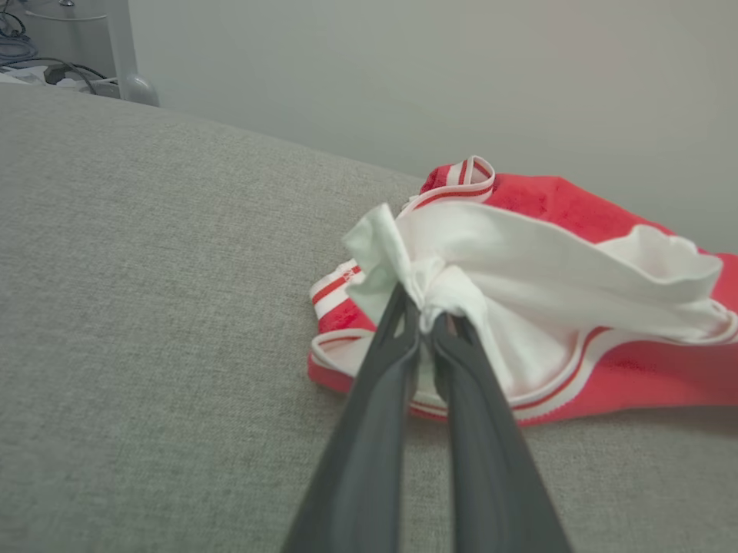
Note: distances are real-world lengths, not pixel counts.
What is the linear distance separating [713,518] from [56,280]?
311 millimetres

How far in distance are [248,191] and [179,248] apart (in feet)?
0.192

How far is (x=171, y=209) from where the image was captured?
0.205 m

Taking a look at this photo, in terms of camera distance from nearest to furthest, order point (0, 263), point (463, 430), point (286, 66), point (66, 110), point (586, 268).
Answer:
1. point (463, 430)
2. point (586, 268)
3. point (0, 263)
4. point (66, 110)
5. point (286, 66)

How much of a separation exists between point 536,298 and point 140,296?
0.158 metres

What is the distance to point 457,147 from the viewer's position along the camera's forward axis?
50.4 cm

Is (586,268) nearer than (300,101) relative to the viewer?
Yes

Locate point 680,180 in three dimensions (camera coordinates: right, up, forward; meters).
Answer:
(0.455, 0.141, 0.490)

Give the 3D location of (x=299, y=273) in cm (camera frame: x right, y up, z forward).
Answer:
(-3.5, 0.2, 19.4)

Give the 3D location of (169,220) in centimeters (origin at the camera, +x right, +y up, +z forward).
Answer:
(-10.1, 2.9, 20.0)

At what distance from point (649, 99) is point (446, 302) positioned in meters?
0.520

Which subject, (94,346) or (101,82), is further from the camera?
(101,82)

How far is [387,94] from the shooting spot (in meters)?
0.467

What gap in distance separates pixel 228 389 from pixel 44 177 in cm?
15.8

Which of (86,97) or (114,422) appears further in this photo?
(86,97)

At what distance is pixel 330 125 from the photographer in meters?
0.511

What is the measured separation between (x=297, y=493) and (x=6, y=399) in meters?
0.103

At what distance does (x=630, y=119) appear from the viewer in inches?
17.32

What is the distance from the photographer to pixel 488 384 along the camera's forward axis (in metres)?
0.068

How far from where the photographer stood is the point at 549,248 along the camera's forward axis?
0.100 meters

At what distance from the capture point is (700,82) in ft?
1.288

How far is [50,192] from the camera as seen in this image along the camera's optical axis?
7.76 inches

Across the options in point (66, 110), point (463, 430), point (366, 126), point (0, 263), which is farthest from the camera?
point (366, 126)
